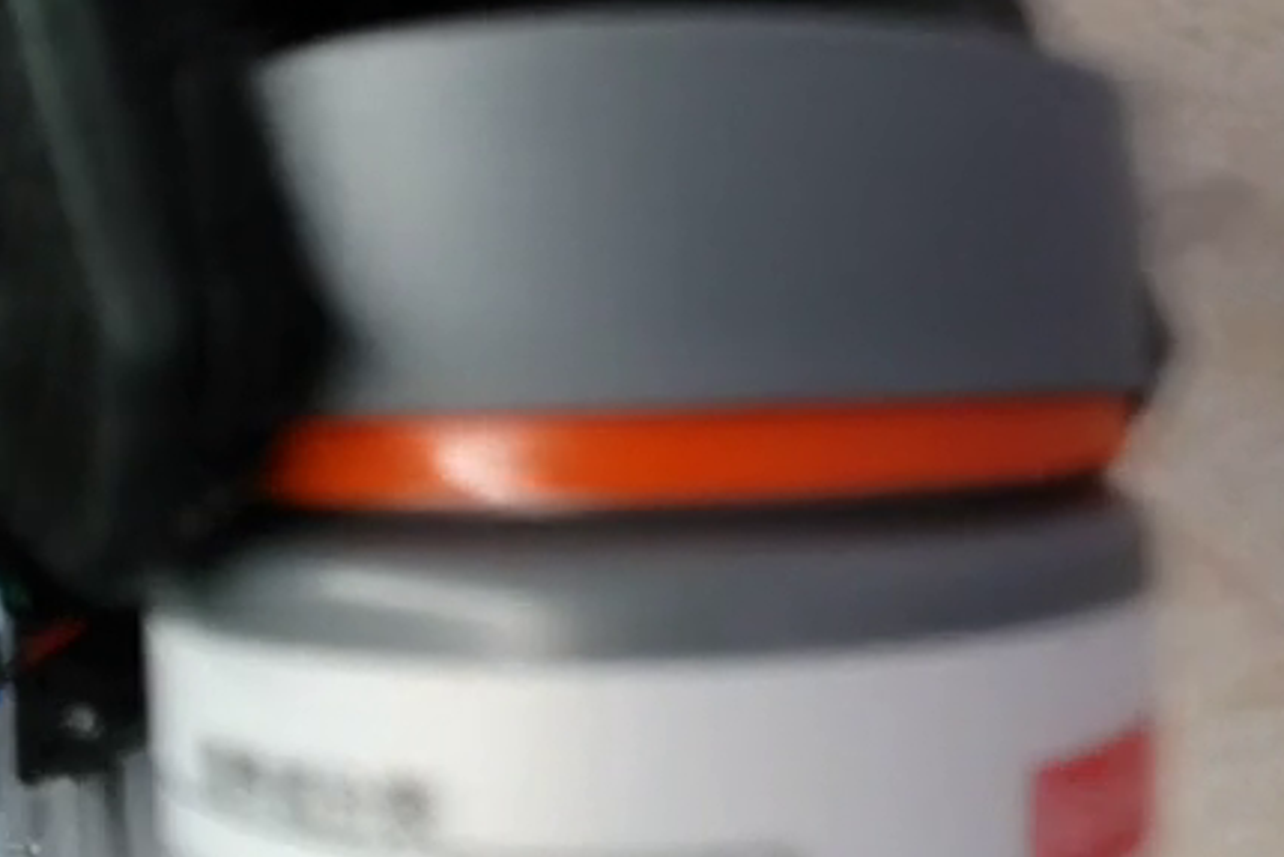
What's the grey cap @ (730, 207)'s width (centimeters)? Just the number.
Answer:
1.5
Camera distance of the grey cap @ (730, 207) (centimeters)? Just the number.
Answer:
5.6
